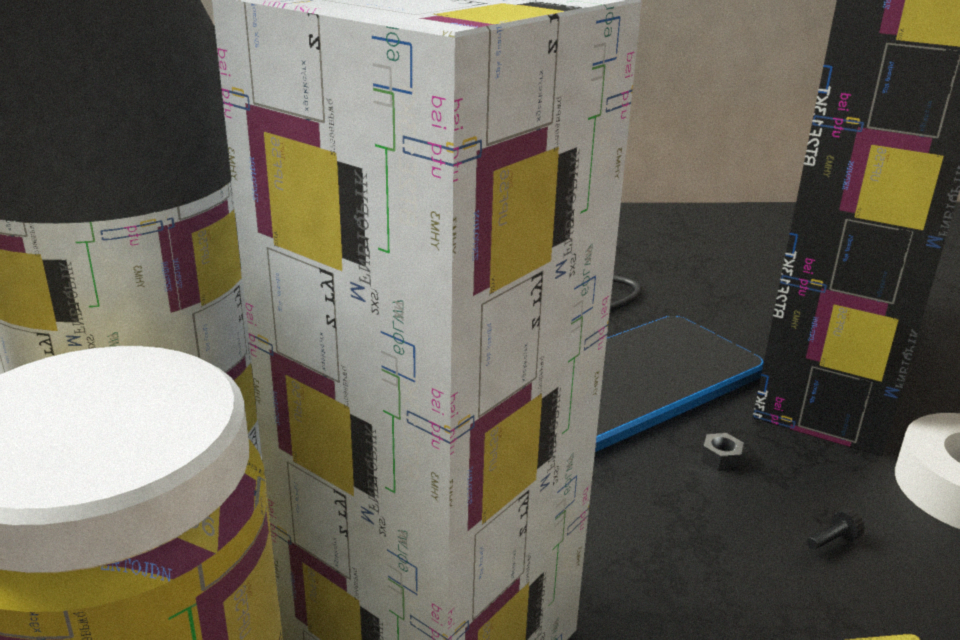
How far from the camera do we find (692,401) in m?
0.42

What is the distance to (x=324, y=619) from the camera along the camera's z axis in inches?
10.50

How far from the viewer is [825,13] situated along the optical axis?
77.3 cm

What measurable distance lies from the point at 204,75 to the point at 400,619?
154 mm

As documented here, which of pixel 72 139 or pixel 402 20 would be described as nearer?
pixel 402 20

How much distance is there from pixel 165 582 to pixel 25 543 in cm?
2.6

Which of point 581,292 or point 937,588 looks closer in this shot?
point 581,292

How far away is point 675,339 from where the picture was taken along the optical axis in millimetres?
472

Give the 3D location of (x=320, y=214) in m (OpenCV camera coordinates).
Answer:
(-0.036, -0.024, 0.201)

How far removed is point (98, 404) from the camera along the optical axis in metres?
0.18

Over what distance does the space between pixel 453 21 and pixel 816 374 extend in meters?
0.29

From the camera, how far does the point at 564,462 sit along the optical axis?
0.25m

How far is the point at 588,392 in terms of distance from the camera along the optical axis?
9.86 inches

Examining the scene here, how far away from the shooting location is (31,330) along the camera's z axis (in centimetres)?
23.5

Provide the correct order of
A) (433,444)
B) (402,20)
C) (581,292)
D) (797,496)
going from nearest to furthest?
1. (402,20)
2. (433,444)
3. (581,292)
4. (797,496)

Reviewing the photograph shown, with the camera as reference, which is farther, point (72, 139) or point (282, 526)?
point (282, 526)

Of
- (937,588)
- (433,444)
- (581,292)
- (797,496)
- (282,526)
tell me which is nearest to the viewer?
(433,444)

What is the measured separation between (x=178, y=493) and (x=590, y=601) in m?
0.19

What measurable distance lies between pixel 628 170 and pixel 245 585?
2.277 feet

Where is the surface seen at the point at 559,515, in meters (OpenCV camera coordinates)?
(0.023, 0.058, 0.261)

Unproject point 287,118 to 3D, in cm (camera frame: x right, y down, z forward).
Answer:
(-4.3, -4.5, 19.6)

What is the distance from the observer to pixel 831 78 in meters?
0.34

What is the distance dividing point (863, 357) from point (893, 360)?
0.47 inches
